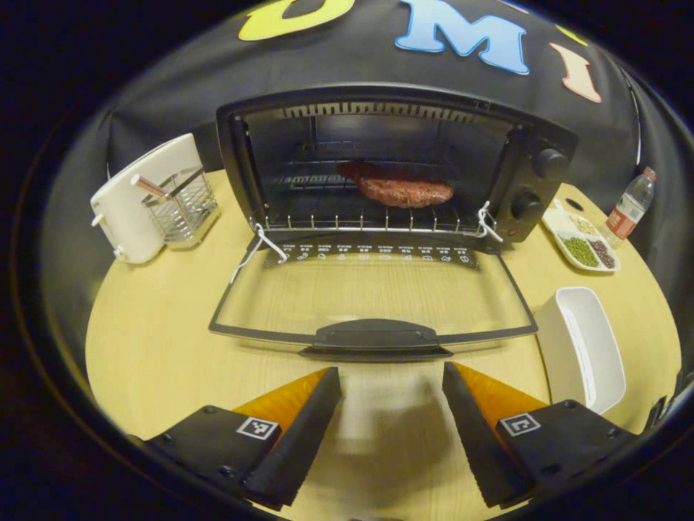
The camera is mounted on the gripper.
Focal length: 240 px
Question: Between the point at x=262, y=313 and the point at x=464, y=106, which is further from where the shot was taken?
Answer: point at x=262, y=313

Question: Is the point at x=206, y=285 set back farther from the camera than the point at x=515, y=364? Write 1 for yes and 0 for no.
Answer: 1

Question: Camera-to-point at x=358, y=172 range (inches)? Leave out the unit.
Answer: 9.9

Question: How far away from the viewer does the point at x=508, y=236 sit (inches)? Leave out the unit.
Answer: 8.8

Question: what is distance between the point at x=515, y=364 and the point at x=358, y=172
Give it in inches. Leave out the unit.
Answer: 11.2

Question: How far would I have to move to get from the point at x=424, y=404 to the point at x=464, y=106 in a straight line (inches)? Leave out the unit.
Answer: 10.7

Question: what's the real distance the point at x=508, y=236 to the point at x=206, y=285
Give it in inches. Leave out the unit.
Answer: 14.8

